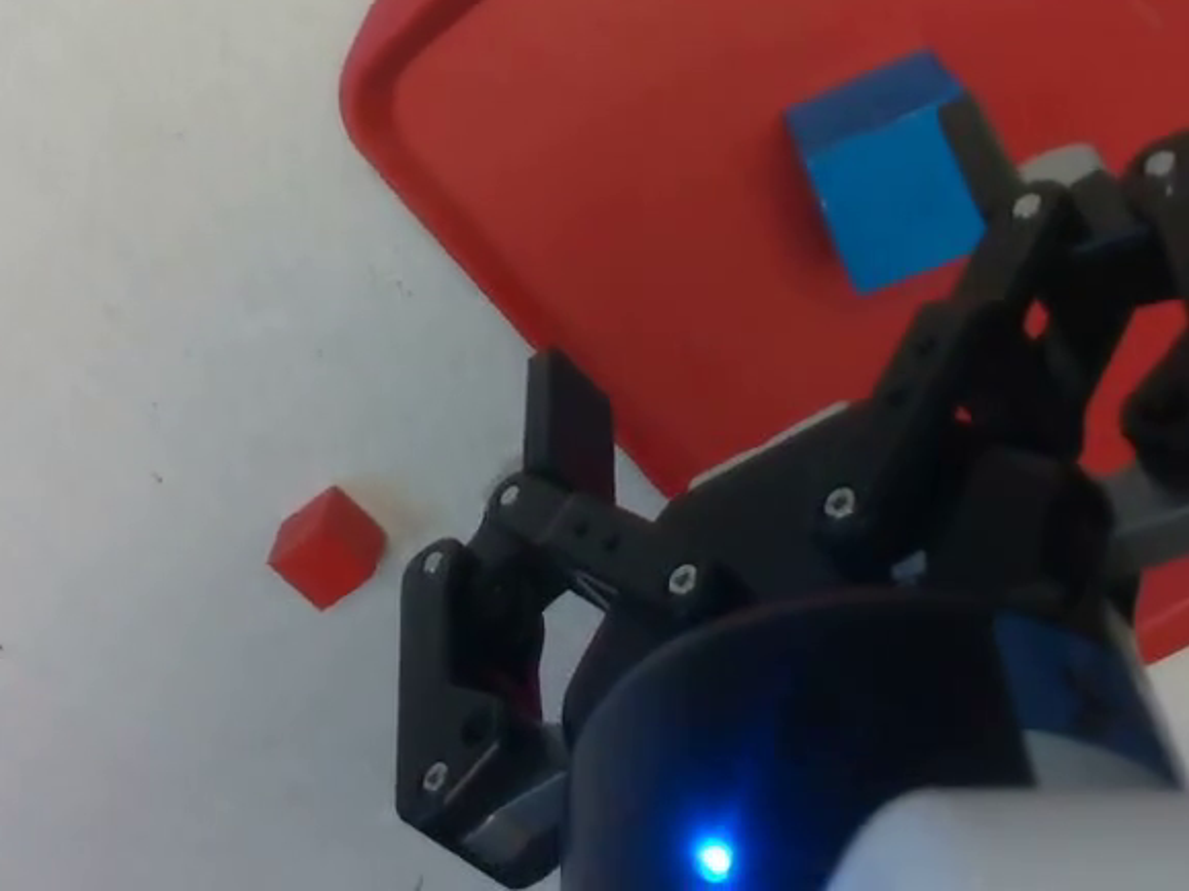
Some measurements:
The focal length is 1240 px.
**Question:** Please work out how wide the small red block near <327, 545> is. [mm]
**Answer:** 39mm.

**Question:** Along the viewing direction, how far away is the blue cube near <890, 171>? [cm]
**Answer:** 37.0cm.

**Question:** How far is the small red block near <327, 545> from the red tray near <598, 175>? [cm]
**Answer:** 16.9cm.

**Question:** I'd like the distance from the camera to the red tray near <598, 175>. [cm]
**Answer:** 42.1cm.

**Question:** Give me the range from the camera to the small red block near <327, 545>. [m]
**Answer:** 0.465m.

